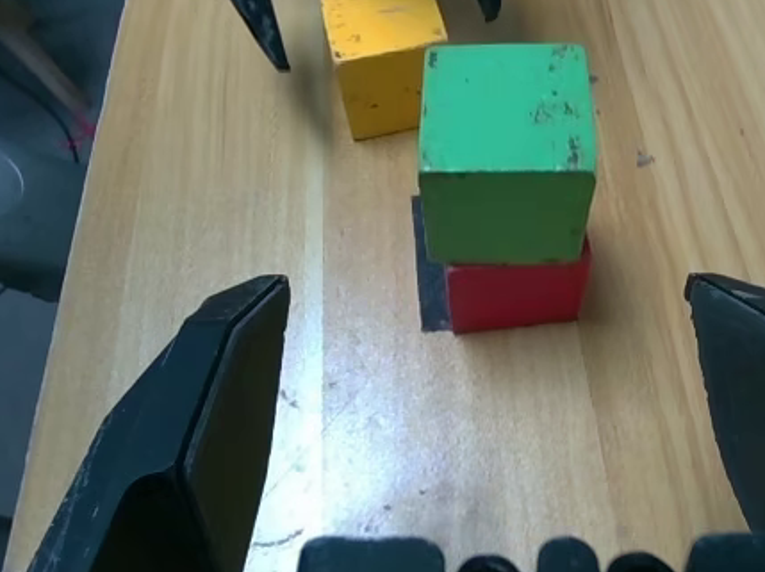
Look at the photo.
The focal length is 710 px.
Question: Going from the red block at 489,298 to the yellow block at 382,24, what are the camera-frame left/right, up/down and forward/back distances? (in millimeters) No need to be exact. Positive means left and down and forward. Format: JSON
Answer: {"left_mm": 32, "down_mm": -92, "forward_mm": 37}

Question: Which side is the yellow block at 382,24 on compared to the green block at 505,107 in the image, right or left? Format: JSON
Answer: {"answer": "left"}

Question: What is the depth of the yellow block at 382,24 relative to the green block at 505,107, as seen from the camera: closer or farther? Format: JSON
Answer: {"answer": "farther"}

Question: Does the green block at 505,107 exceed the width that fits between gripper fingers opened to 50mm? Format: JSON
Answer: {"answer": false}

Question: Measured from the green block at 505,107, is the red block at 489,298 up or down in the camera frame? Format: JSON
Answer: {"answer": "down"}

